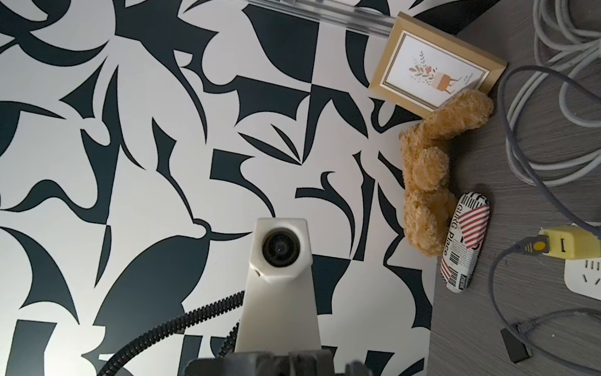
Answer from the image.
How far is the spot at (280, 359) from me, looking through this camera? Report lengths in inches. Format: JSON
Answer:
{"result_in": 5.7}
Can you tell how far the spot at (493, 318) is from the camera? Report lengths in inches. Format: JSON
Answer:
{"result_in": 20.6}
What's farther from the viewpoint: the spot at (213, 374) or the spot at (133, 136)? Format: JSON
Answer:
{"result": "spot at (133, 136)"}
